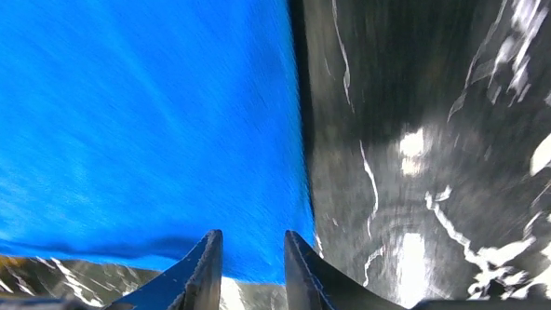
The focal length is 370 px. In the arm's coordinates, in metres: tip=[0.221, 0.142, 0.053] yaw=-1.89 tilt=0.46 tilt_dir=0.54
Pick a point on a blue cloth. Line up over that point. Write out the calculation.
Blue cloth: pixel (127, 122)
Spot straight below the gripper: (284, 184)
Offset right in the picture ≈ -0.090 m
Offset up in the picture ≈ 0.022 m
Picture right, in the arm's axes = (cos(yaw), sin(yaw)) = (cos(-1.89), sin(-1.89)) = (-0.314, -0.949)
Picture up, in the arm's axes = (-sin(yaw), cos(yaw)) = (0.949, -0.314)
Move = offset right · picture right + offset up · picture up = -0.090 · (-0.314, -0.949) + 0.022 · (0.949, -0.314) = (0.049, 0.079) m
New position = tip + move = (0.221, 0.142) + (0.049, 0.079) = (0.270, 0.221) m
Distance to move = √(0.049² + 0.079²) = 0.093 m
Lined up already (within 0.02 m)? 0.093 ≥ 0.02, so no
